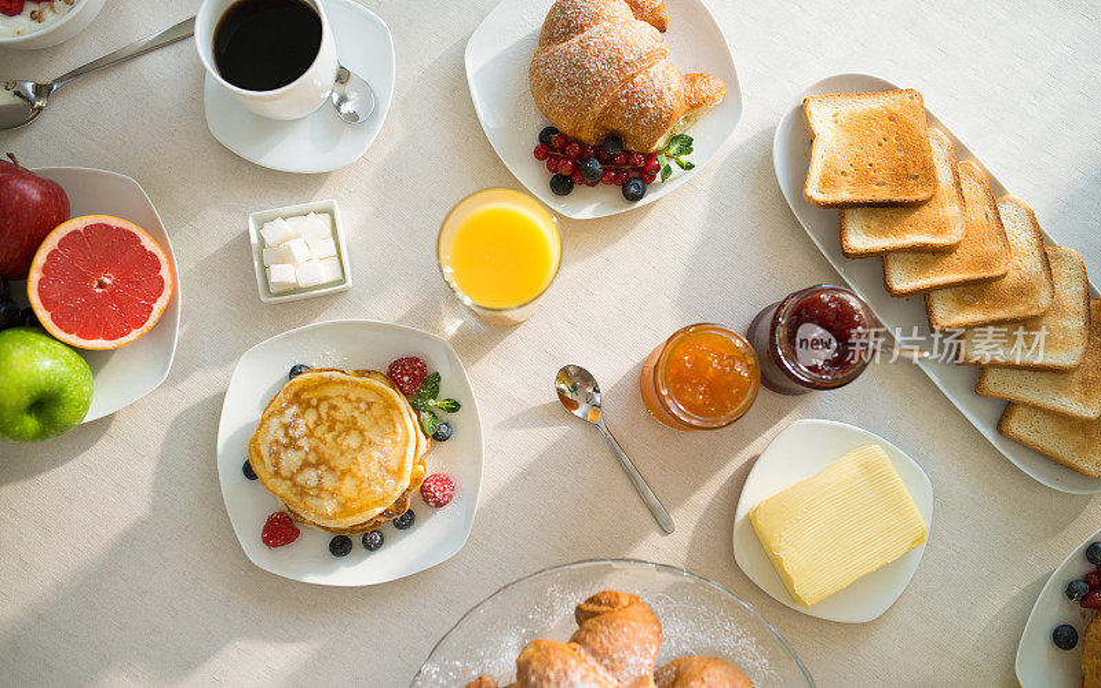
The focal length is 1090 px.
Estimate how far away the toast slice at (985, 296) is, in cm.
79.0
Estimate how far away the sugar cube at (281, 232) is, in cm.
74.8
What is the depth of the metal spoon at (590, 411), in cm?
77.0
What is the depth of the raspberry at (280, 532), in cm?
74.1
